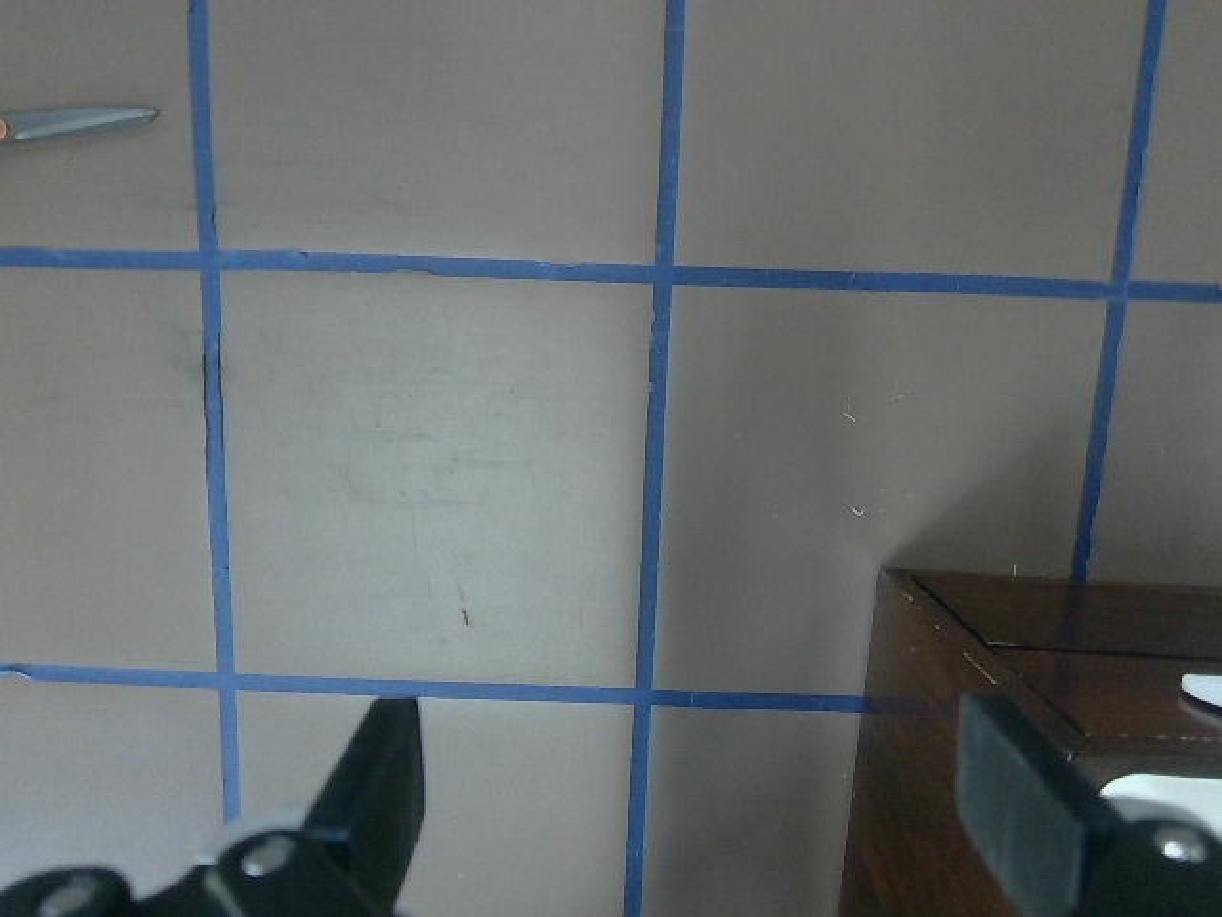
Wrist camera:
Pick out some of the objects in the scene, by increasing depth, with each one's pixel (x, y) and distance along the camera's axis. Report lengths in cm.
white plastic object: [1194, 801], 28.1 cm
dark brown wooden box: [1098, 669], 36.3 cm

